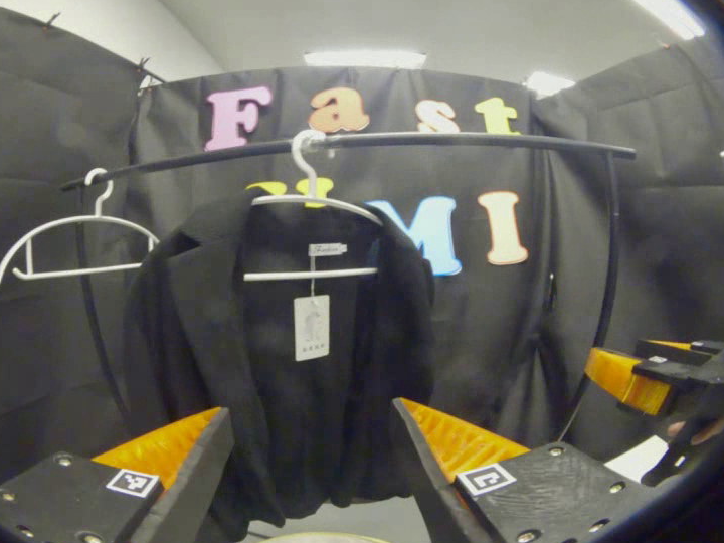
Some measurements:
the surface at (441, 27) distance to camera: 210 cm
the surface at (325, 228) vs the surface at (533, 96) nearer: the surface at (325, 228)
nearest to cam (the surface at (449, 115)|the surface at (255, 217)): the surface at (255, 217)
